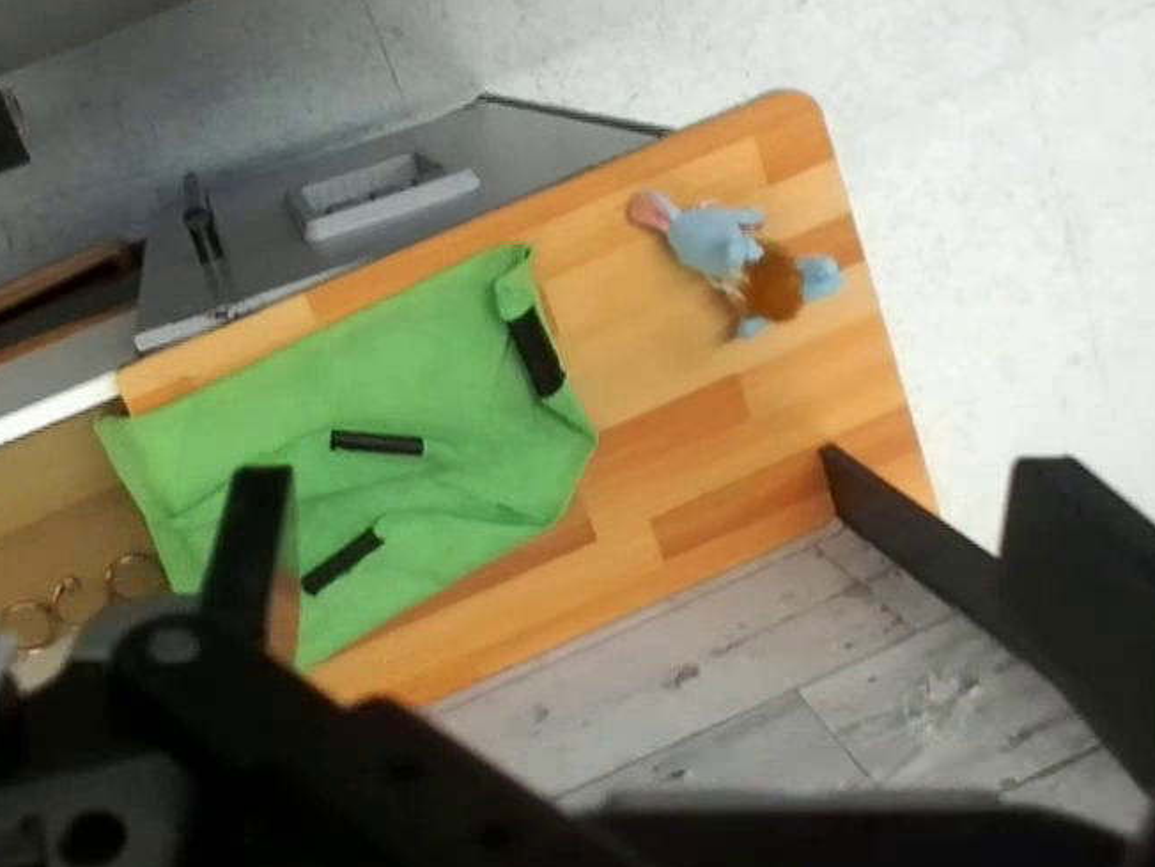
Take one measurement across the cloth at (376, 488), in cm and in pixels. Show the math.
True size ~ 15.0 cm
Endpoints: (310, 337), (424, 598)
Size in pixels = sqrt((424 - 310)**2 + (598 - 337)**2) = 285 px
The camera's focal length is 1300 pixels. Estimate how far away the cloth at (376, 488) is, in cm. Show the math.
Depth = focal length * true size / size in pixels = 1300 * 15.0 / 285 = 68.4 cm
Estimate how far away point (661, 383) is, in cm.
69.3
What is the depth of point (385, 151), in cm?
108.6
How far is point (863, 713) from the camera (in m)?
0.588
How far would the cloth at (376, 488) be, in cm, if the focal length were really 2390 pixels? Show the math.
Depth = focal length * true size / size in pixels = 2390 * 15.0 / 285 = 125.8 cm
